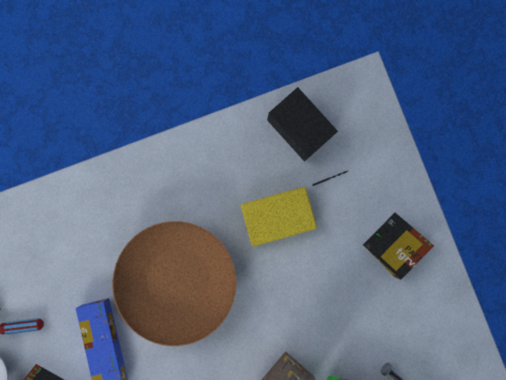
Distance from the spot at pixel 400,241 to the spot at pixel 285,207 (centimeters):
17.6
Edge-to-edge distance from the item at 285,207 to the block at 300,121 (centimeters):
3.9
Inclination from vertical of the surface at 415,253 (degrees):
69
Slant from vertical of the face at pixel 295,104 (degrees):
90
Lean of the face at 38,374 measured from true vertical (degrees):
42
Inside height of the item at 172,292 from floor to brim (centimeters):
3.7
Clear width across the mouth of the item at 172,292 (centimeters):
16.8
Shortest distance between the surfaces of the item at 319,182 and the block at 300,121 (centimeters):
3.5
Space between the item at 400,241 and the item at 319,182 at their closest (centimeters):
9.2
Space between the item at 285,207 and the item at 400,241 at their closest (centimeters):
7.5
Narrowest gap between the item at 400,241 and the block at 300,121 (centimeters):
14.6
